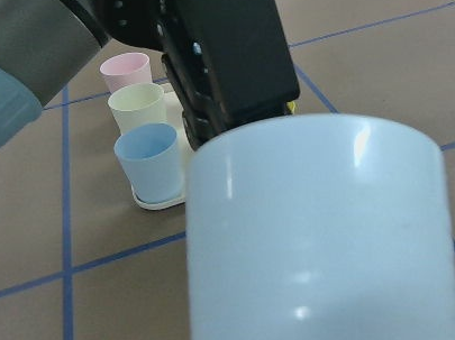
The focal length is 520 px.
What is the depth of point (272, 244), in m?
0.141
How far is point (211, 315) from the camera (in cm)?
14.9
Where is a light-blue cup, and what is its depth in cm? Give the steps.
Location: (146, 150)
Endpoints: (140, 126), (166, 203)
Apparent size = √((166 - 140)² + (203 - 126)²) = 81 px
True size ≈ 10.4 cm
Depth = focal length · true size / apparent size = 520 · 10.4 / 81 = 66.8 cm
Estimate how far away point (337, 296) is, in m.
0.135
